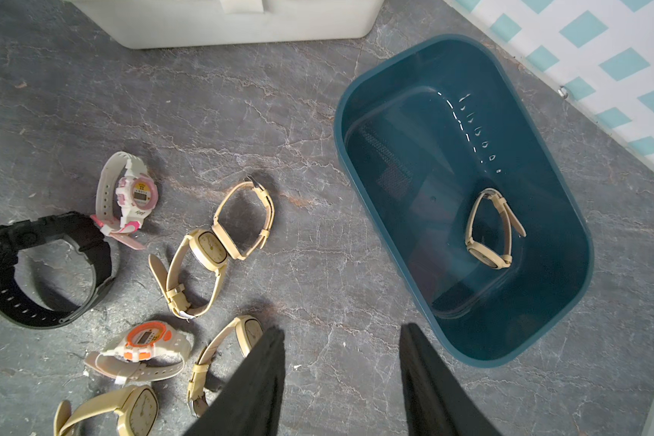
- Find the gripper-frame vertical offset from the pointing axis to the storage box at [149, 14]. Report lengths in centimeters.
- Up 12.1 cm
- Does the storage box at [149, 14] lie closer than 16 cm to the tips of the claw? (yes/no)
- No
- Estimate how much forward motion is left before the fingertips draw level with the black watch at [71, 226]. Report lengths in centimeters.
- 10.6 cm
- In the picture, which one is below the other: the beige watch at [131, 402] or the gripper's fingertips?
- The beige watch at [131, 402]
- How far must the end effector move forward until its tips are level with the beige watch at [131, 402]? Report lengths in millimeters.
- 46 mm
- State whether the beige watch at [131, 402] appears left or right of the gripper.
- Left
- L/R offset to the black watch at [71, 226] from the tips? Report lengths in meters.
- Left 0.213 m
